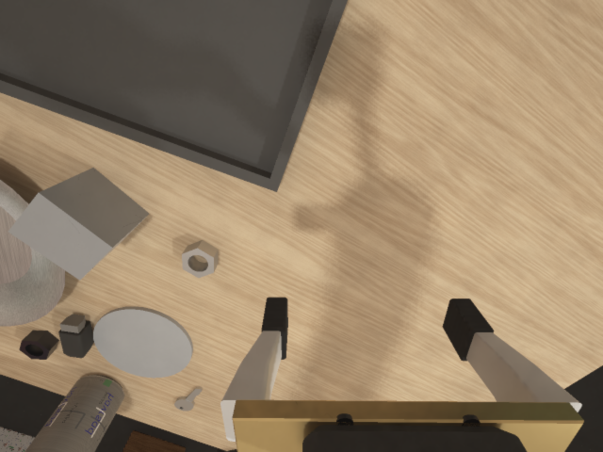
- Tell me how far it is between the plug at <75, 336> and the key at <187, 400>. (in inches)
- 5.6 inches.
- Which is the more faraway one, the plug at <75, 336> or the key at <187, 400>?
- The key.
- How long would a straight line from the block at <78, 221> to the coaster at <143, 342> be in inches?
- 6.5 inches.
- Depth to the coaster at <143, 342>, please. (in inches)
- 11.9 inches.
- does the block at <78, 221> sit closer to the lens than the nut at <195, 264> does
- Yes.
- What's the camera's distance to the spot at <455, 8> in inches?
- 7.0 inches.
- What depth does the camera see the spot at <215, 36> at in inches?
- 7.2 inches.
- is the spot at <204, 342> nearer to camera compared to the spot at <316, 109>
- No.
